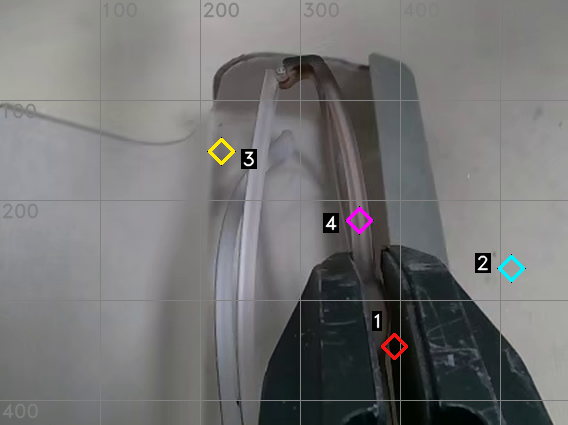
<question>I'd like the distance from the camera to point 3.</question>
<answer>Point 3 sits 0.151 metres from the camera.</answer>
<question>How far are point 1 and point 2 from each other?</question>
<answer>The straight-line distance between point 1 and point 2 is 0.078 metres.</answer>
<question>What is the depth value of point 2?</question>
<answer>The photo places point 2 at a depth of 0.142 metres.</answer>
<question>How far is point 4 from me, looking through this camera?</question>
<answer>From the lens, point 4 is about 0.112 metres away.</answer>
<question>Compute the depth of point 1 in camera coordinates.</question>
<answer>The camera is separated from point 1 by 0.079 metres.</answer>
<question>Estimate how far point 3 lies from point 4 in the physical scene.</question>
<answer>From point 4 to point 3 it is 0.055 metres.</answer>
